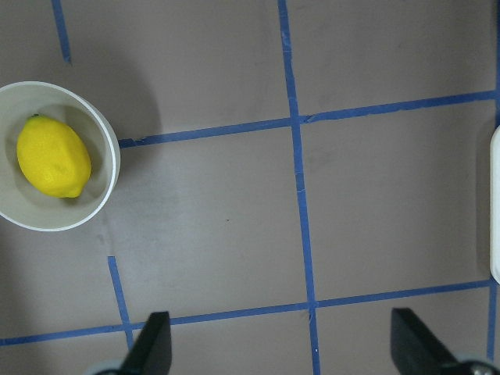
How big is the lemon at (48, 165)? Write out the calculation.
True size ≈ 7.4 cm
Opposite edges: (36, 188), (71, 127)
Apparent size = sqrt((71 - 36)^2 + (188 - 127)^2) = 70 px
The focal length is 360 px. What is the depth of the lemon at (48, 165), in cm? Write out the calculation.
Depth = focal length * true size / apparent size = 360 * 7.4 / 70 = 38.1 cm
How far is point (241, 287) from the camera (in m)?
0.469
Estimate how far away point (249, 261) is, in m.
0.461
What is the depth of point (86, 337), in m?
0.486
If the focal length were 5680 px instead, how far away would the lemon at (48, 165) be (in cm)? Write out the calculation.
Depth = focal length * true size / apparent size = 5680 * 7.4 / 70 = 600.5 cm
